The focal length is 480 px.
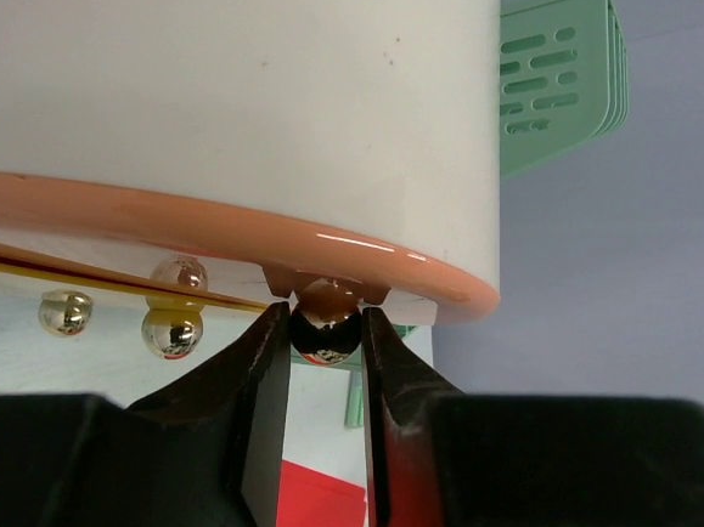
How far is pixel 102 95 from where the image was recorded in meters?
0.08

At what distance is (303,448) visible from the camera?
472 mm

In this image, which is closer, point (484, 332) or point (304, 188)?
point (304, 188)

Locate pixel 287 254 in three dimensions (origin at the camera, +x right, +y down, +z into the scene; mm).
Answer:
(-12, -2, 90)

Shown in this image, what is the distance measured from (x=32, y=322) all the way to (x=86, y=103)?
24.0cm

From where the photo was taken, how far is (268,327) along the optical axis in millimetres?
119

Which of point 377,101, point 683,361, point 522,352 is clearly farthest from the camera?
point 522,352

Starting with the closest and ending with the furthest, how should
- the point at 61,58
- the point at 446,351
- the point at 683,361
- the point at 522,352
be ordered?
1. the point at 61,58
2. the point at 683,361
3. the point at 522,352
4. the point at 446,351

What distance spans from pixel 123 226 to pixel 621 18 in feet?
2.24

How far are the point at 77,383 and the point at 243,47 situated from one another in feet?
0.90

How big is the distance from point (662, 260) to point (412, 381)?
69.1 cm

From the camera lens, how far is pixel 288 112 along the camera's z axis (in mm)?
87

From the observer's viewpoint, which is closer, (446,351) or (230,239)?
(230,239)

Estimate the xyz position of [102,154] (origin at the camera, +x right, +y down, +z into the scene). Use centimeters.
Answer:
(-4.1, -1.8, 7.7)

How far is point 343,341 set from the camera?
0.456ft

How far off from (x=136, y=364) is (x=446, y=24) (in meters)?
0.29

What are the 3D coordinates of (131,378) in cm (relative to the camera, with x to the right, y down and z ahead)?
(-14.8, 7.7, 31.7)

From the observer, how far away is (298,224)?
0.09 m

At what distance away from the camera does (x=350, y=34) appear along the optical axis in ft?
0.31

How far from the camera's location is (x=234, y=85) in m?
0.08

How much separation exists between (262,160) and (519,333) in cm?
72.6

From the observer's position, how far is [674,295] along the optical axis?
0.64m

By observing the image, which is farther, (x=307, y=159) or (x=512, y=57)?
(x=512, y=57)
